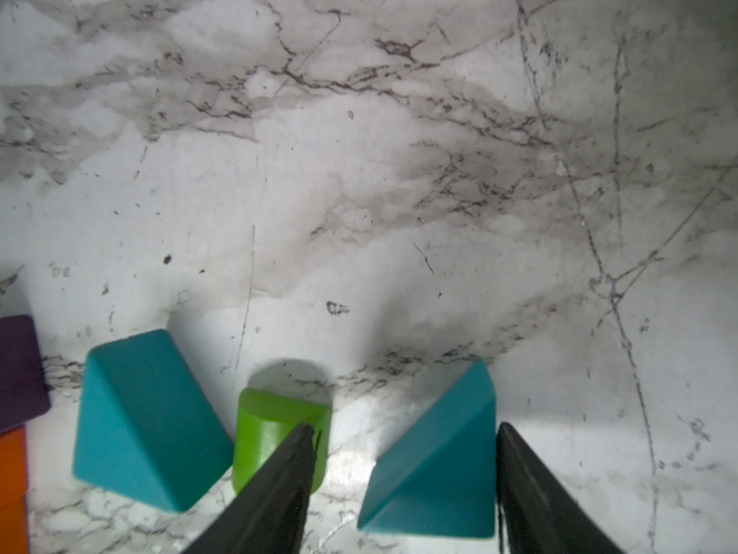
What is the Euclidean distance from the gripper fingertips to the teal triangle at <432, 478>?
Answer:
About 1.0 cm
